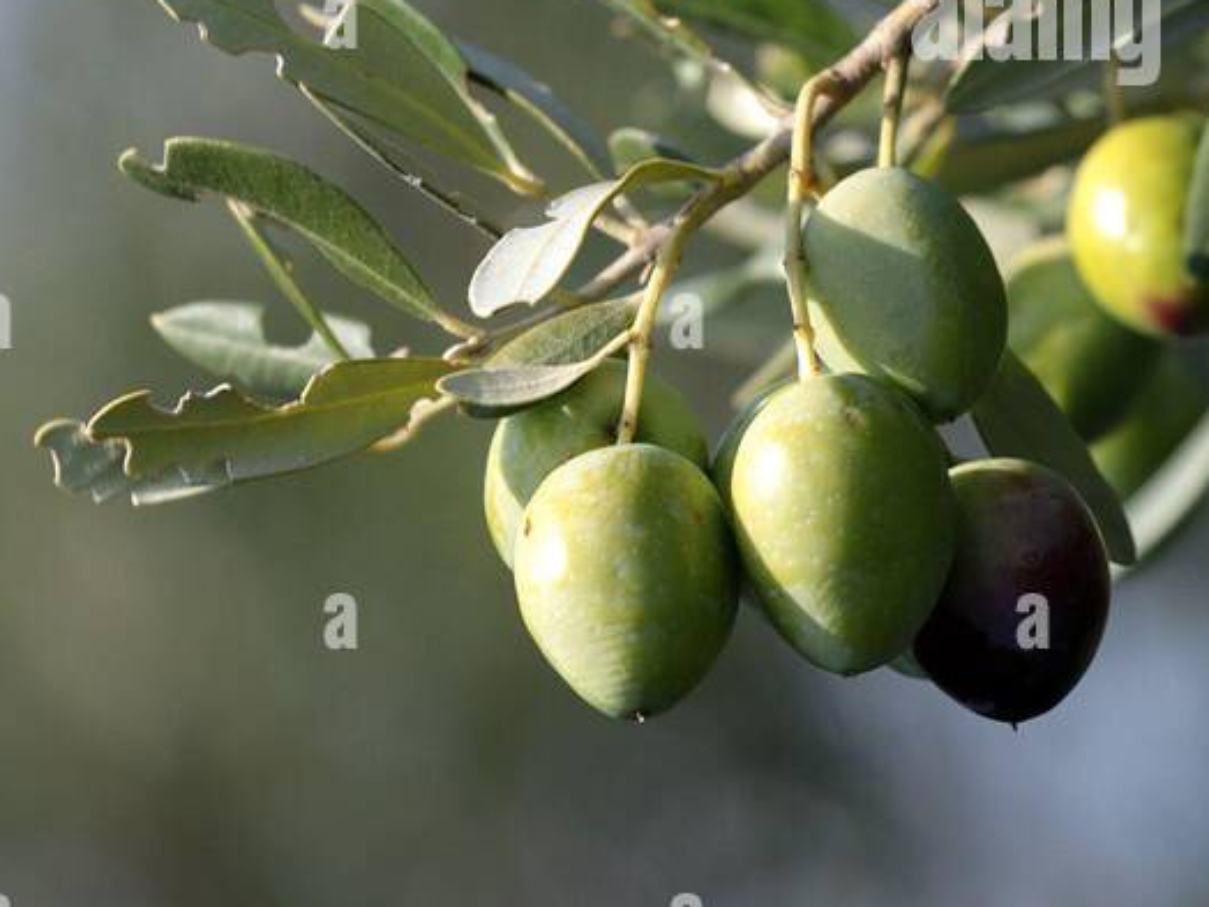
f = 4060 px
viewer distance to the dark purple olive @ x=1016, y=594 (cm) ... 30.8
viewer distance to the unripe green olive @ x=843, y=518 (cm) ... 29.0
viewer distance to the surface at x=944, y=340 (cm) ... 30.1
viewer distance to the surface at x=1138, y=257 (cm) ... 37.9
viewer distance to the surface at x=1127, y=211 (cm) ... 38.1
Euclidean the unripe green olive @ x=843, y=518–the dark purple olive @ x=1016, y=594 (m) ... 0.022
